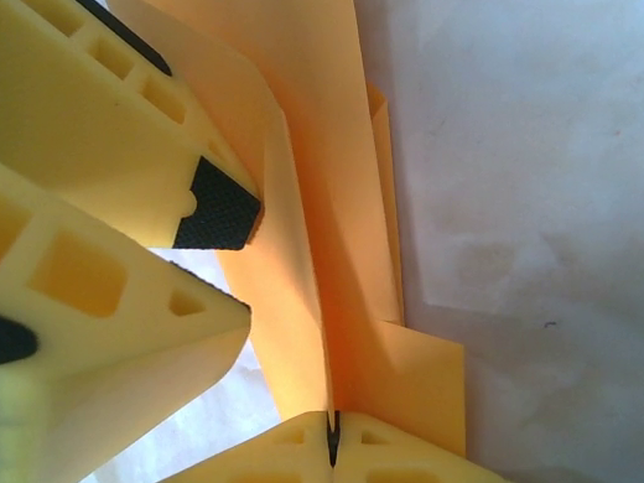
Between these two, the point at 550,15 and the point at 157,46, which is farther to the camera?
the point at 157,46

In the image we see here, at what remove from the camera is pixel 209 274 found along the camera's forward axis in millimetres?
129

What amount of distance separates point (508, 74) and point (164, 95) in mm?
67

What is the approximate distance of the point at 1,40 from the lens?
0.081 metres

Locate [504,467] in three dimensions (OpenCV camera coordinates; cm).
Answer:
(2.8, 3.5, 7.3)

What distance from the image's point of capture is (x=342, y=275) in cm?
9.2

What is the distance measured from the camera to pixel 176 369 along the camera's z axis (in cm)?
6.6

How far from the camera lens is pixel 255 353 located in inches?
4.41

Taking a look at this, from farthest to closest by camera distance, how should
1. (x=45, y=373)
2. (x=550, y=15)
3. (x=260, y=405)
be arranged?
1. (x=260, y=405)
2. (x=550, y=15)
3. (x=45, y=373)

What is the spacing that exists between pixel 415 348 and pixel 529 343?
0.019 metres

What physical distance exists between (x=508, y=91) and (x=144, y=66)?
0.230ft

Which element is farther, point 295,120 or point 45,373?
point 295,120

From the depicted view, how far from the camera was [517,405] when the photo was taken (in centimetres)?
7.2

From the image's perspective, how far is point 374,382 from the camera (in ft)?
0.289

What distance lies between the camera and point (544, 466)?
69mm

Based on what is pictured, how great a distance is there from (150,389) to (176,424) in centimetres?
8.9

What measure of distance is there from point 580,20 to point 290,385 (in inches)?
3.26

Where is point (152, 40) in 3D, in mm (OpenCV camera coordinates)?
(-40, -48, 117)

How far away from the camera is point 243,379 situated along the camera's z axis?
120 mm

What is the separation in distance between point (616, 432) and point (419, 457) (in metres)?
0.027

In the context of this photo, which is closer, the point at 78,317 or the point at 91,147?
the point at 78,317

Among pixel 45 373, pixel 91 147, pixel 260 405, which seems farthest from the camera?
pixel 260 405

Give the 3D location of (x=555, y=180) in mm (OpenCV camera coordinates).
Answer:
(33, -9, 68)
